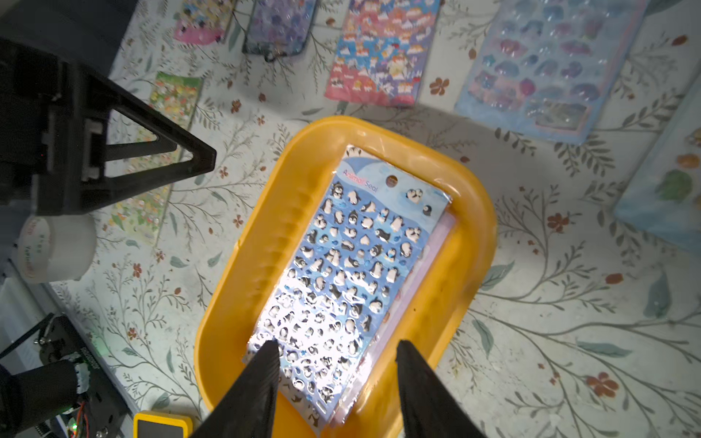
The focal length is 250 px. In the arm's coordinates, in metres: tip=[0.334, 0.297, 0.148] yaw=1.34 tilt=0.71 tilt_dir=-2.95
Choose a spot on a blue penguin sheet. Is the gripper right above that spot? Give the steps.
Blue penguin sheet: at (353, 257)
Where the gripper would land: (385, 306)
Offset right in the picture: about -0.026 m
Offset up in the picture: about 0.036 m
Picture right, in the arm's axes = (cos(yaw), sin(yaw)) = (cos(1.34), sin(1.34)) = (0.229, 0.973)
Picture up, in the arm's axes = (-sin(yaw), cos(yaw)) = (-0.973, 0.229)
Move = offset right * picture right + offset up * picture up = -0.026 * (0.229, 0.973) + 0.036 * (-0.973, 0.229) = (-0.041, -0.017) m
New position = tip + move = (0.334, 0.297) + (-0.041, -0.017) = (0.293, 0.280) m
Length of the move = sqrt((-0.041)^2 + (-0.017)^2) = 0.044 m
Lined up (within 0.02 m)? 0.044 >= 0.02, so no
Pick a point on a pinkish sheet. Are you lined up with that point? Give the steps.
Pinkish sheet: at (424, 265)
Where the gripper would land: (385, 306)
Offset right in the picture: about 0.032 m
Offset up in the picture: about 0.030 m
Picture right, in the arm's axes = (cos(yaw), sin(yaw)) = (cos(1.34), sin(1.34)) = (0.229, 0.973)
Picture up, in the arm's axes = (-sin(yaw), cos(yaw)) = (-0.973, 0.229)
Move = offset right * picture right + offset up * picture up = 0.032 * (0.229, 0.973) + 0.030 * (-0.973, 0.229) = (-0.022, 0.038) m
New position = tip + move = (0.334, 0.297) + (-0.022, 0.038) = (0.312, 0.335) m
Length of the move = sqrt((-0.022)^2 + 0.038^2) = 0.044 m
Lined up (within 0.02 m)? 0.044 >= 0.02, so no
